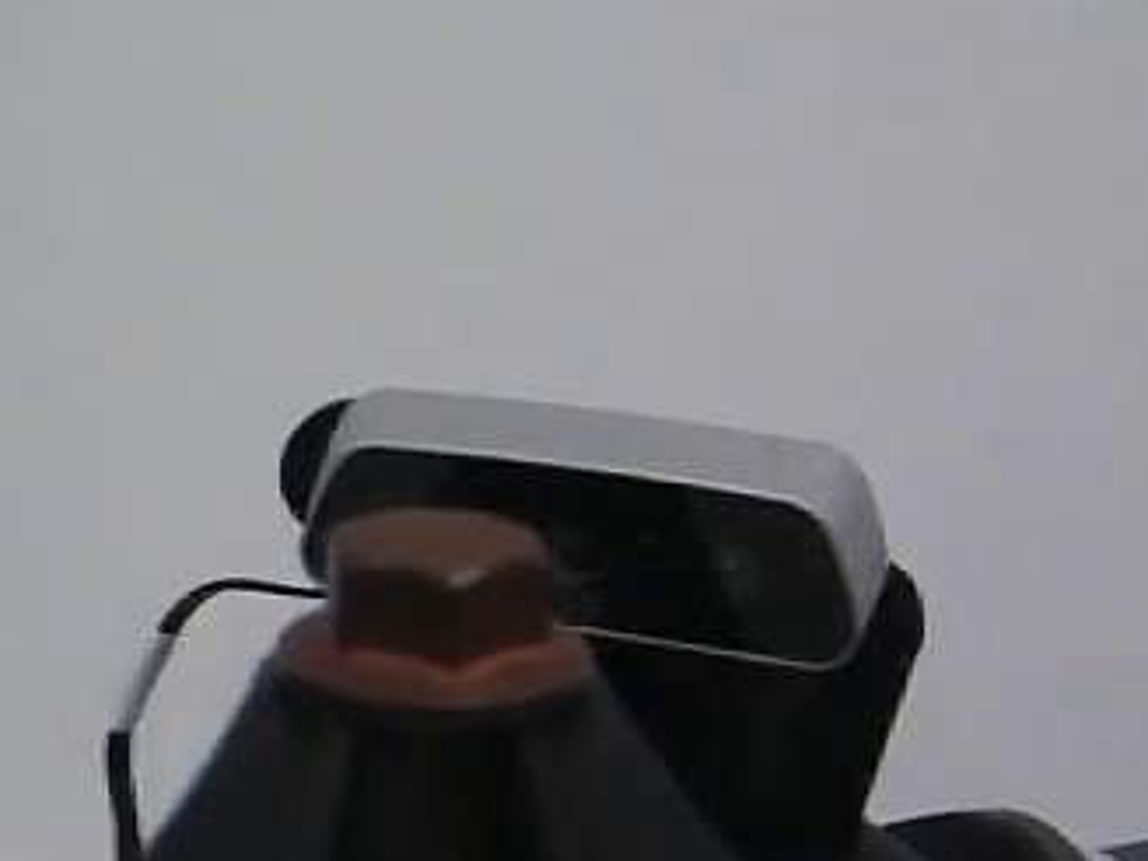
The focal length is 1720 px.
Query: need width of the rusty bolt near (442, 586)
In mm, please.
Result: 15 mm
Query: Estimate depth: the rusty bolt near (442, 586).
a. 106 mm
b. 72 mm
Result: a
